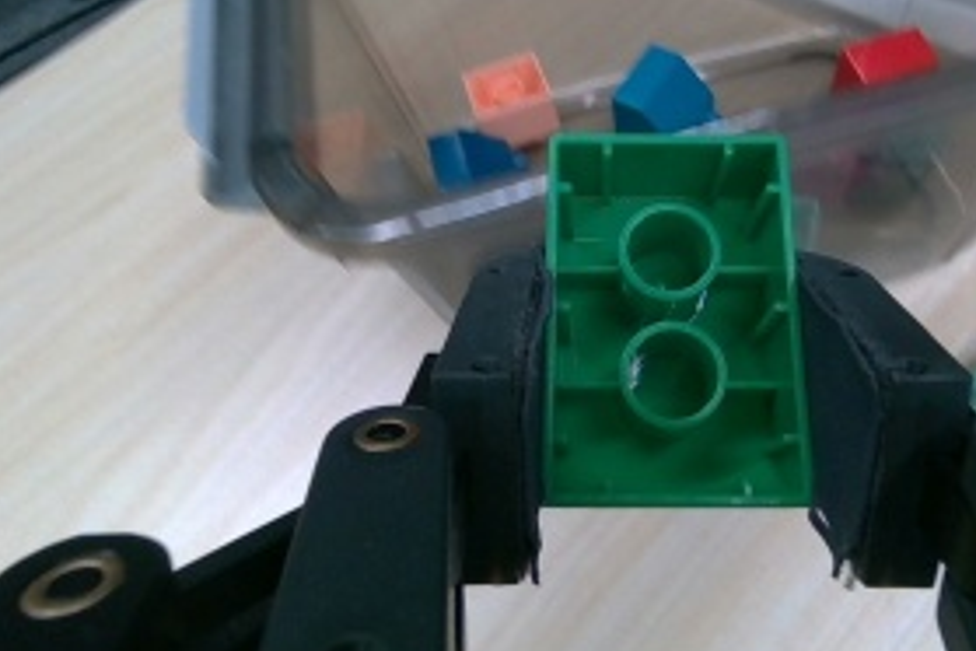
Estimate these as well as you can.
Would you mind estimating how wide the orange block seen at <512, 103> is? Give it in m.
Approximately 0.031 metres.

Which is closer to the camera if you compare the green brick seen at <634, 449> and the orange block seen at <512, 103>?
The green brick.

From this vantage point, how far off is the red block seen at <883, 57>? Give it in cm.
Approximately 28.6 centimetres.

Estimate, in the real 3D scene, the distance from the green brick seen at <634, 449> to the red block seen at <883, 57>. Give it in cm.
Approximately 24.2 centimetres.

